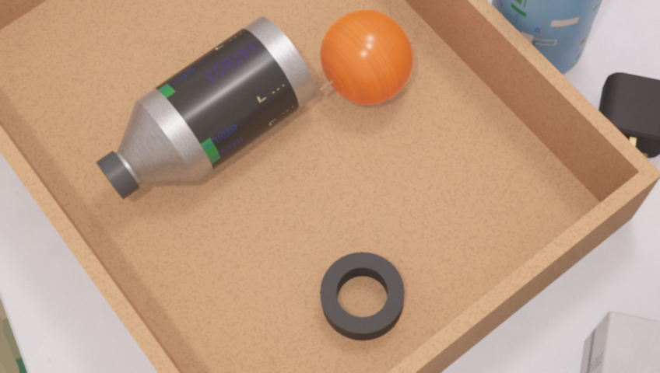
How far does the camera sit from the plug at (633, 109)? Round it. 0.64 meters
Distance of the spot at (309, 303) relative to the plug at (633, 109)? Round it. 0.25 meters
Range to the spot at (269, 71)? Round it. 0.63 meters
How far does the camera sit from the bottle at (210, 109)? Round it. 0.62 meters
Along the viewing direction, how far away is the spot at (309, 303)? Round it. 0.63 meters
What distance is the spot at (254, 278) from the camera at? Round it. 0.64 meters
